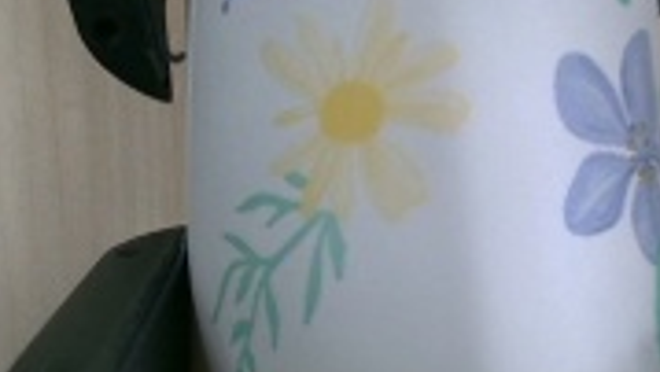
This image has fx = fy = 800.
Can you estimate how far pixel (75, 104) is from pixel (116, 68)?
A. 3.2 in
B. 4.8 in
A

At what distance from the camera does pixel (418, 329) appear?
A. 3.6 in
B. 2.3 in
B

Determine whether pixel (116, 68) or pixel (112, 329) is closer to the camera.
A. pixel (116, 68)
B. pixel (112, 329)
B

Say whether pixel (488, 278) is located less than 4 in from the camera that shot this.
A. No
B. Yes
B

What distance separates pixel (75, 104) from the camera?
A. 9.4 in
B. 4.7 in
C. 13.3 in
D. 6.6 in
D

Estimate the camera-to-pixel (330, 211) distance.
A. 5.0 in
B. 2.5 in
B

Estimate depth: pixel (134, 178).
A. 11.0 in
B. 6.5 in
B

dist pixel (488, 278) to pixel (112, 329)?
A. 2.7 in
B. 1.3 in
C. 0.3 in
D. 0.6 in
B

